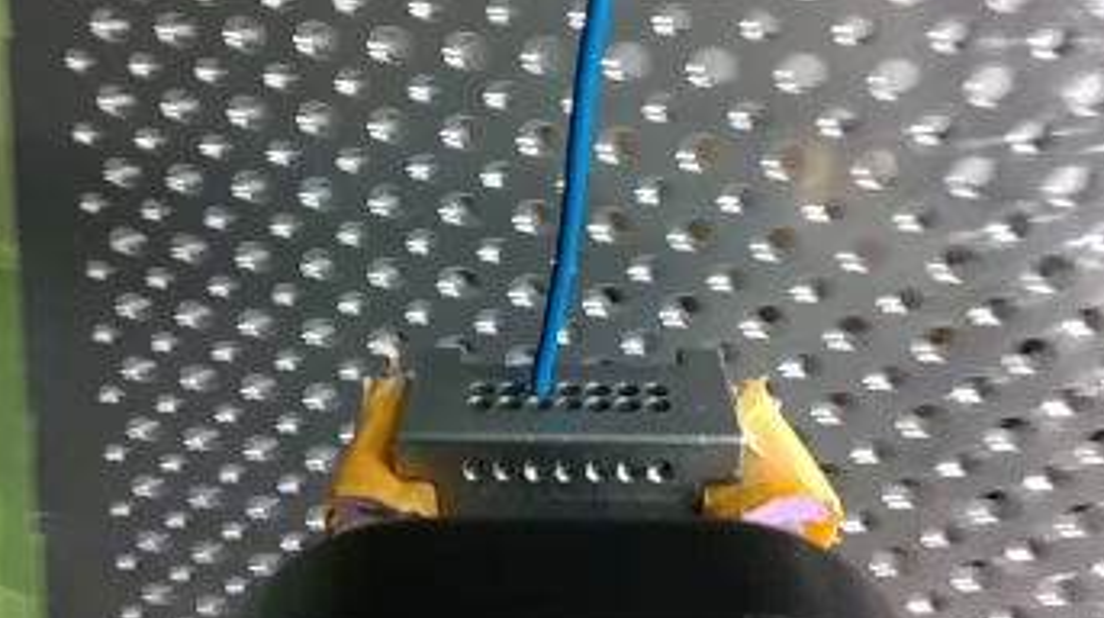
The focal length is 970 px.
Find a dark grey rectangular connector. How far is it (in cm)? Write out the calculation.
Position in the image: (613, 449)
Endpoints: (400, 432), (738, 432)
Span in the image = 738 - 400 = 338 px
Actual span ~ 4.1 cm
Distance from the camera = focal length * actual span / span in the image = 970 * 4.1 / 338 = 11.8 cm
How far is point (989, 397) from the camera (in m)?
0.231
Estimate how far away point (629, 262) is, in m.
0.243
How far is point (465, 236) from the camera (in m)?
0.252
